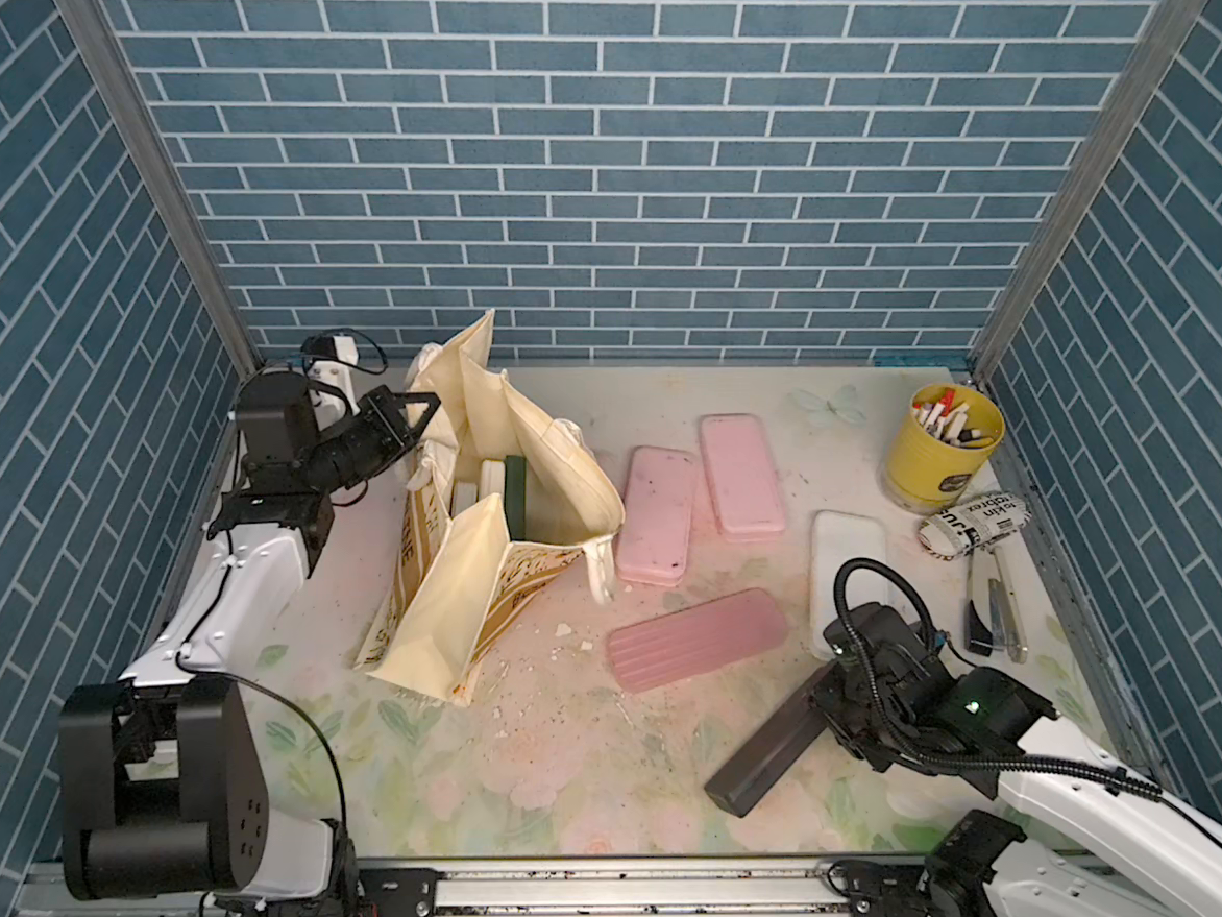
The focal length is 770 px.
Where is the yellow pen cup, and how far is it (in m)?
(947, 433), 1.016 m
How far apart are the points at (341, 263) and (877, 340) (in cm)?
84.5
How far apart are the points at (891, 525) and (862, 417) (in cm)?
20.1
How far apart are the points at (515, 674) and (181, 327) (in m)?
0.67
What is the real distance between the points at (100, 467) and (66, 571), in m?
0.13
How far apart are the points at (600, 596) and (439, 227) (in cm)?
59.2
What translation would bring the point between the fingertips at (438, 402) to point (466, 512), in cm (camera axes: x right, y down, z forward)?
5.1, 10.7, -12.9
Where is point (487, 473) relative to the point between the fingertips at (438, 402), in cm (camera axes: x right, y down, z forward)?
3.4, 8.5, 15.0
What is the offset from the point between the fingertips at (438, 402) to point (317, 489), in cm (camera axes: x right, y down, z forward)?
-7.4, 8.3, -16.4
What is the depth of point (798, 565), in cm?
100.4
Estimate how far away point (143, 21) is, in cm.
86.4
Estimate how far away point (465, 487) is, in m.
0.97
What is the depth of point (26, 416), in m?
0.78
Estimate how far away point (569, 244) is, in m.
1.10
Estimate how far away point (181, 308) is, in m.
1.08
